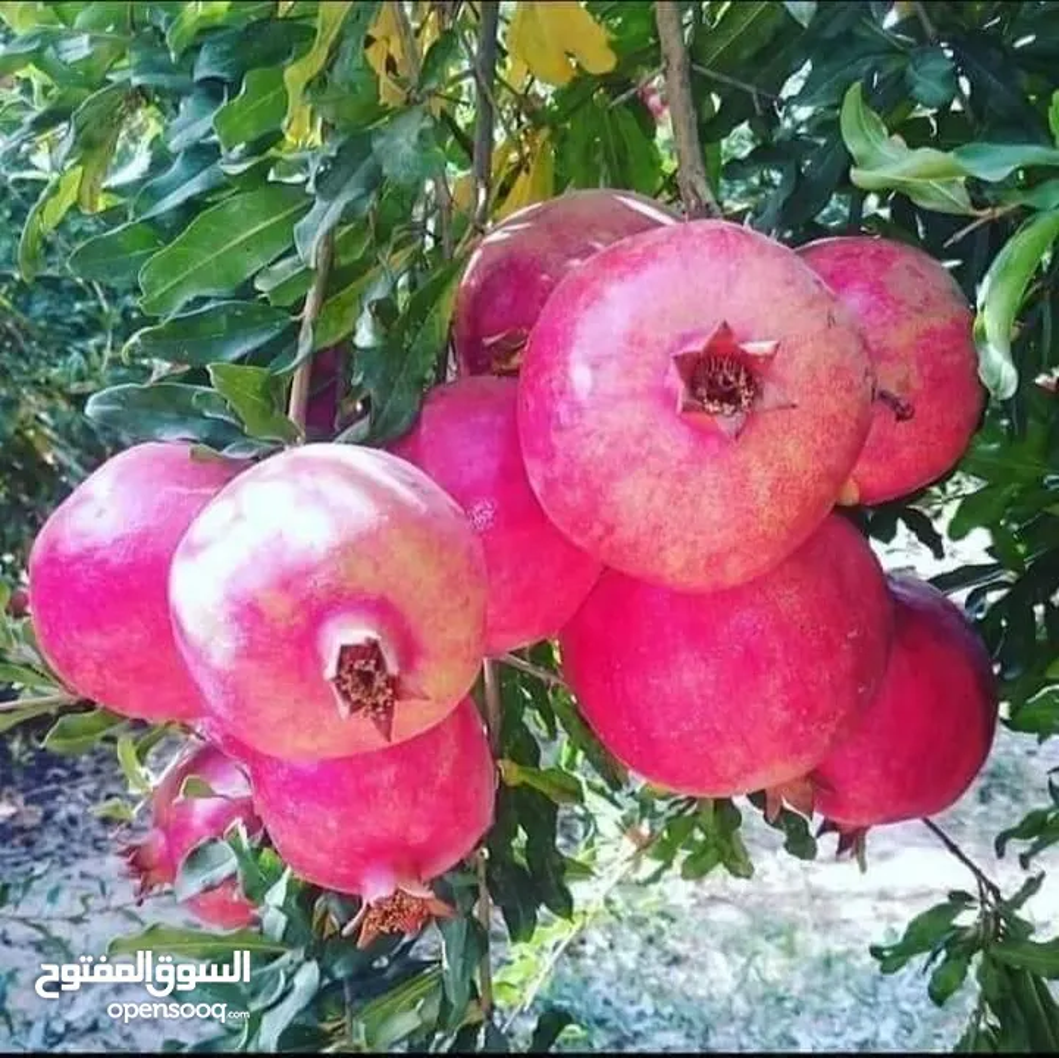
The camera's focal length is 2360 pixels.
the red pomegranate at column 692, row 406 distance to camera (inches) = 23.6
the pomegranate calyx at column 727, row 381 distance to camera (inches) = 23.7
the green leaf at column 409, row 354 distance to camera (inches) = 26.7
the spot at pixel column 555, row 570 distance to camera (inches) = 26.0
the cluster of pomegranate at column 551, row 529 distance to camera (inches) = 25.8
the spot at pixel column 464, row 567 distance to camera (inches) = 23.5
